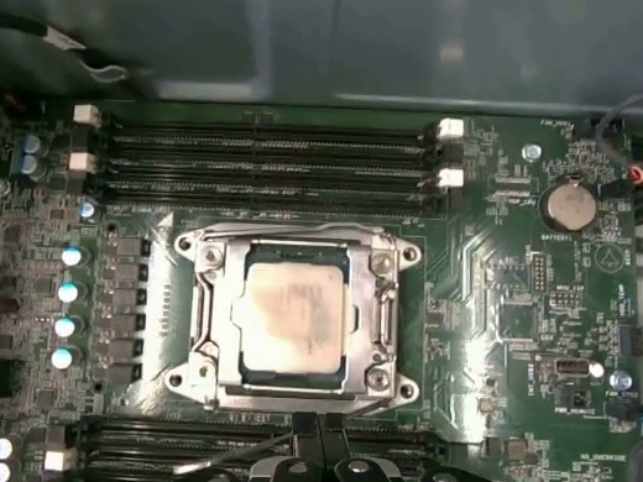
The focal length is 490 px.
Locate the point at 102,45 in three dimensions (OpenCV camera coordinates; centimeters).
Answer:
(-8.1, -7.2, 17.5)

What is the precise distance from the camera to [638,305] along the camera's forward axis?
22.6 centimetres

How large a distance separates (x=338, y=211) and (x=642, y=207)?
13.7 cm

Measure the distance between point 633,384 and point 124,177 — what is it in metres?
0.227

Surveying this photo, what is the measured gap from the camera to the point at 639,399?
20.5 cm

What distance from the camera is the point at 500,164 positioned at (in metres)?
0.216

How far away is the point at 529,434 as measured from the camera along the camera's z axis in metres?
0.202

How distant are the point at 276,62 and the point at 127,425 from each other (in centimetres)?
15.3

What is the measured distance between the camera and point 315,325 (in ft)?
0.636

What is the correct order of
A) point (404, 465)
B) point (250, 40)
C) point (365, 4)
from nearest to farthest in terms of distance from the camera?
point (365, 4)
point (250, 40)
point (404, 465)

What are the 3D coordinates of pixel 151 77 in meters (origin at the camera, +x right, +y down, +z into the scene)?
(-0.071, -0.069, 0.201)

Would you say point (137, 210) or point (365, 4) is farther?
point (137, 210)

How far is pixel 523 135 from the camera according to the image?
0.218 metres

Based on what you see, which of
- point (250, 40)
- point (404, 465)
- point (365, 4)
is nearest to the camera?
point (365, 4)

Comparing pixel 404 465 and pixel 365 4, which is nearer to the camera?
pixel 365 4

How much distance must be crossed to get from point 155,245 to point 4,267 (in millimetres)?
65

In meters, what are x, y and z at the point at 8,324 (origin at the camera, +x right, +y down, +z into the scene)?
(-0.130, 0.035, 0.194)

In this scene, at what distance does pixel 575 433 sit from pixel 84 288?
0.686ft

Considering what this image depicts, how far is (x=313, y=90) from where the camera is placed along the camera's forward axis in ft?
0.667

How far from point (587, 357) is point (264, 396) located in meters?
0.134

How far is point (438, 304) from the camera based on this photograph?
20.6 centimetres

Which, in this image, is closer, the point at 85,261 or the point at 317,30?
the point at 317,30

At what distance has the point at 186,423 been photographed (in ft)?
0.630
